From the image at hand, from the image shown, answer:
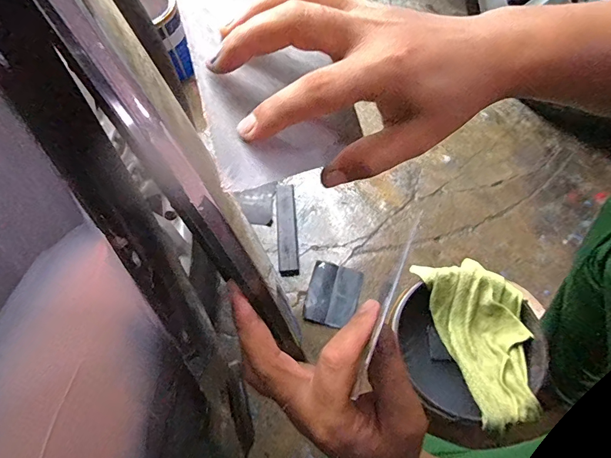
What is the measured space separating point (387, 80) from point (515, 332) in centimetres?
57.8

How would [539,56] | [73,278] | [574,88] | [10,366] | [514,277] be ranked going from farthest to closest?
[514,277] > [574,88] > [539,56] > [73,278] > [10,366]

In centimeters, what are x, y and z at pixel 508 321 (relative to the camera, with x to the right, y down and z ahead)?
(33.0, 15.0, 64.5)

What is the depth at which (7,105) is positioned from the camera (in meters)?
0.138

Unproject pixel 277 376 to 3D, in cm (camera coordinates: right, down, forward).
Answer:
(-1.6, 8.5, 22.9)

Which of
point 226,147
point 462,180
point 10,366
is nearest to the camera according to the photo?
point 10,366

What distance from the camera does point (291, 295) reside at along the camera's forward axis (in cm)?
90.6

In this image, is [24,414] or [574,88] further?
[574,88]

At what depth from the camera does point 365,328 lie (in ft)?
0.770

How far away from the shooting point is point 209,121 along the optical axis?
214 millimetres

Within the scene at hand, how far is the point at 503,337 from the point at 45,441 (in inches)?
26.31

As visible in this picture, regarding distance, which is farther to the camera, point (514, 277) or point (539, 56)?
point (514, 277)

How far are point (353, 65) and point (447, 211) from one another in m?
0.822

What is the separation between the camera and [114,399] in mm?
154

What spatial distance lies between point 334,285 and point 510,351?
37.6cm

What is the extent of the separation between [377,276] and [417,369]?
0.246 metres

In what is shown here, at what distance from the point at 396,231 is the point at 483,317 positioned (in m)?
0.347

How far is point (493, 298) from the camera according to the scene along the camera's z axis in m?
0.639

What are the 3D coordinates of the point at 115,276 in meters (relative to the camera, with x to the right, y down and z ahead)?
(-0.081, 0.020, 0.169)

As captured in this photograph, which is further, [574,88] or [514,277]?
[514,277]

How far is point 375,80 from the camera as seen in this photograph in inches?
7.96

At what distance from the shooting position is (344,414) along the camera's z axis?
0.741ft

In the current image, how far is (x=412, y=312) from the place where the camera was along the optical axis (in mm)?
762
